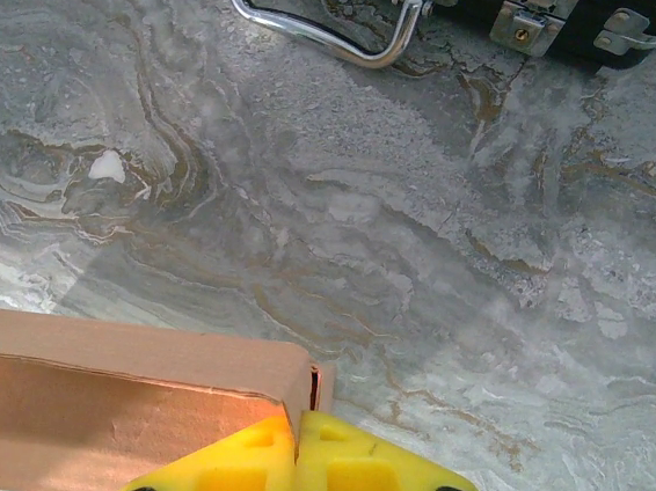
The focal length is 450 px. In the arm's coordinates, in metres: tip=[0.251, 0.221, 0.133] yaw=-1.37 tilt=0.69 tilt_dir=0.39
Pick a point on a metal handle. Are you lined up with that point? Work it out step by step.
Metal handle: pixel (291, 24)
Going straight down, the gripper lands at: (336, 403)
Offset right in the image: about -0.014 m
Offset up in the image: about 0.191 m
Image right, in the arm's axes = (cos(yaw), sin(yaw)) = (cos(-1.37), sin(-1.37)) = (0.199, -0.980)
Image up, in the arm's axes = (-sin(yaw), cos(yaw)) = (0.980, 0.199)
Move = offset right * image right + offset up * image up = -0.014 * (0.199, -0.980) + 0.191 * (0.980, 0.199) = (0.184, 0.052) m
Goal = tip + move = (0.251, 0.221) + (0.184, 0.052) = (0.435, 0.273) m
Length of the move = sqrt(0.184^2 + 0.052^2) = 0.191 m
Lined up (within 0.02 m)? 0.191 >= 0.02, so no
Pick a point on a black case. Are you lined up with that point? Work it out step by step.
Black case: pixel (576, 48)
Going straight down, the gripper lands at: (336, 403)
Offset right in the image: about 0.115 m
Offset up in the image: about 0.152 m
Image right, in the arm's axes = (cos(yaw), sin(yaw)) = (cos(-1.37), sin(-1.37)) = (0.199, -0.980)
Image up, in the arm's axes = (-sin(yaw), cos(yaw)) = (0.980, 0.199)
Move = offset right * image right + offset up * image up = 0.115 * (0.199, -0.980) + 0.152 * (0.980, 0.199) = (0.172, -0.082) m
Goal = tip + move = (0.251, 0.221) + (0.172, -0.082) = (0.423, 0.139) m
Length of the move = sqrt(0.172^2 + (-0.082)^2) = 0.191 m
Lined up (within 0.02 m)? 0.191 >= 0.02, so no
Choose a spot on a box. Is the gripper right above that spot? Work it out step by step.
Box: pixel (46, 405)
Going straight down, the gripper lands at: (336, 403)
Offset right in the image: about -0.064 m
Offset up in the image: about 0.007 m
Image right, in the arm's axes = (cos(yaw), sin(yaw)) = (cos(-1.37), sin(-1.37)) = (0.199, -0.980)
Image up, in the arm's axes = (-sin(yaw), cos(yaw)) = (0.980, 0.199)
Move = offset right * image right + offset up * image up = -0.064 * (0.199, -0.980) + 0.007 * (0.980, 0.199) = (-0.006, 0.064) m
Goal = tip + move = (0.251, 0.221) + (-0.006, 0.064) = (0.245, 0.285) m
Length of the move = sqrt((-0.006)^2 + 0.064^2) = 0.064 m
Lined up (within 0.02 m)? 0.064 >= 0.02, so no
